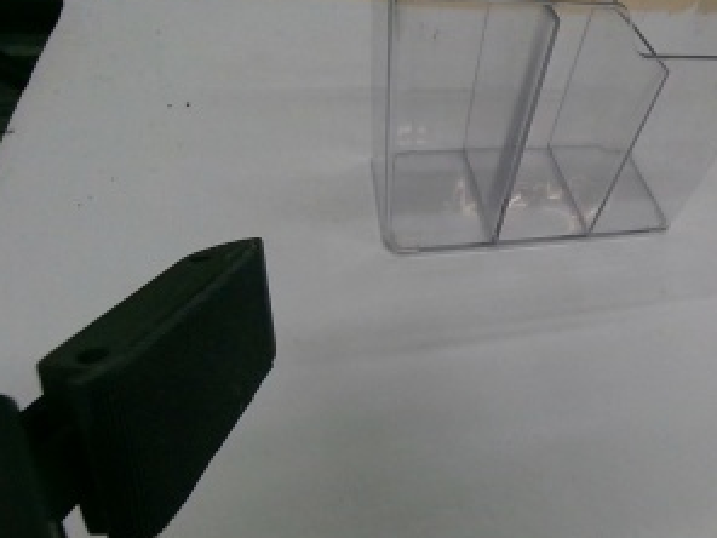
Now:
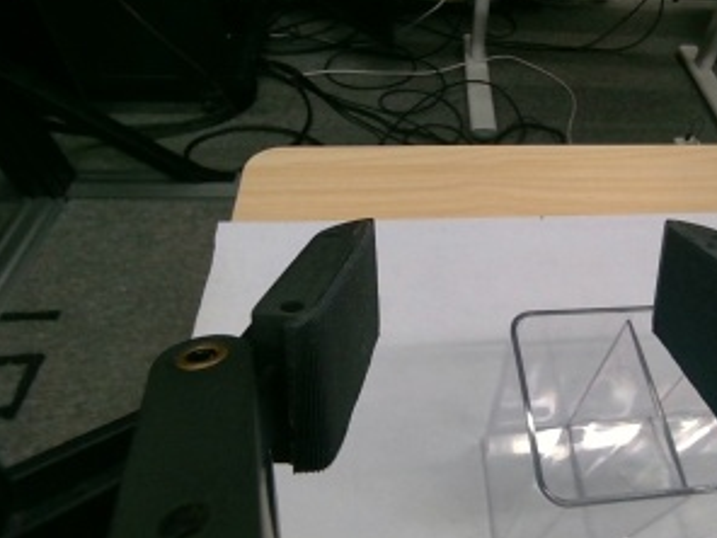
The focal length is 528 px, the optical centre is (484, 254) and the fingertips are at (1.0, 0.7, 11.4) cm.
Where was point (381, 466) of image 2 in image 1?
[260, 178]
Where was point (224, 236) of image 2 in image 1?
out of view
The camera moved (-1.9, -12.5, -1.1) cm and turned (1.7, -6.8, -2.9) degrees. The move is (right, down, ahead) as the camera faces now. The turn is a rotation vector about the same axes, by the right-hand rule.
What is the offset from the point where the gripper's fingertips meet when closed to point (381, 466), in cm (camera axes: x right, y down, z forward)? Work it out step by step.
Same point in image 1: (260, 178)
Lens distortion: small
With the camera's turn undone = (260, 178) rotated by (-1.7, 6.8, 2.9) degrees = (335, 188)
Disparity in y = 188 - 466 = -278 px
Pixels from centre = 188 - 254 = -66 px
Depth = (focal length * move down - pixels from centre * move ahead) / disparity = (528 * (-12.5) - (-66) * (-1.1)) / (-278) = (-6600 - 72.6) / (-278) = -6672.6 / (-278) = 24.0 cm
Right of the camera = (x - centre x) * depth / focal length = (381 - 484) * 24.0 / 528 = -4.7 cm
Down from the camera = (y - centre y) * depth / focal length = (466 - 254) * 24.0 / 528 = 9.6 cm
Offset = (right, down, depth) - fingertips = (-4.7, 9.6, 24.0) - (1.0, 0.7, 11.4) = (-5.7, 8.9, 12.6) cm
Between the fingers? no
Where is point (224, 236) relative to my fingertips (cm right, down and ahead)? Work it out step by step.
Same point in image 1: out of view, so can't triangulate
Depth ~ 31.2 cm
Right of the camera = (x - centre x) * depth / focal length = (224 - 484) * 31.2 / 528 = -15.4 cm
Down from the camera = (y - centre y) * depth / focal length = (236 - 254) * 31.2 / 528 = -1.1 cm
Offset = (right, down, depth) - fingertips = (-15.4, -1.1, 31.2) - (1.0, 0.7, 11.4) = (-16.4, -1.8, 19.8) cm
Between the fingers? no
